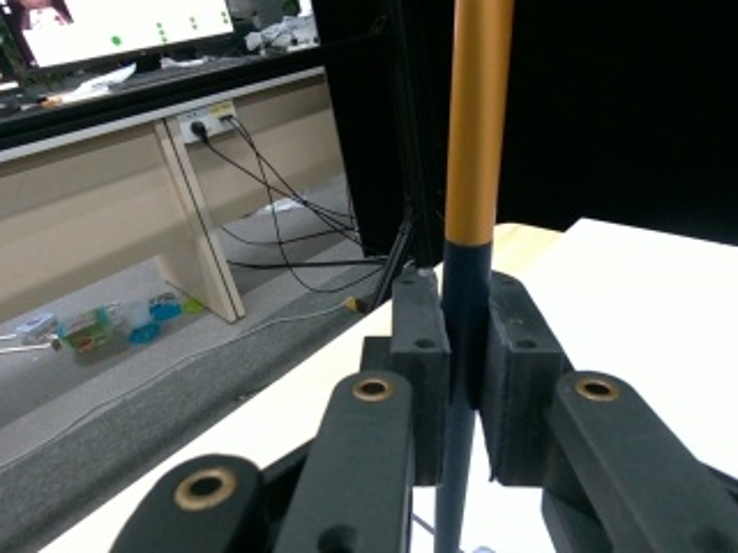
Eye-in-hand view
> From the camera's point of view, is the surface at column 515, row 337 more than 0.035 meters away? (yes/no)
yes
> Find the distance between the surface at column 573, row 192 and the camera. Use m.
1.074 meters
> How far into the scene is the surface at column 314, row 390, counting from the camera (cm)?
37.8 centimeters
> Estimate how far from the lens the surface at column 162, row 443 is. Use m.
1.304 meters
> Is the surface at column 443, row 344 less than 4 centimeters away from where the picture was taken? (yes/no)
no
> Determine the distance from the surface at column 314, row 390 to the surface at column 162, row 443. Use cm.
109.5 centimeters
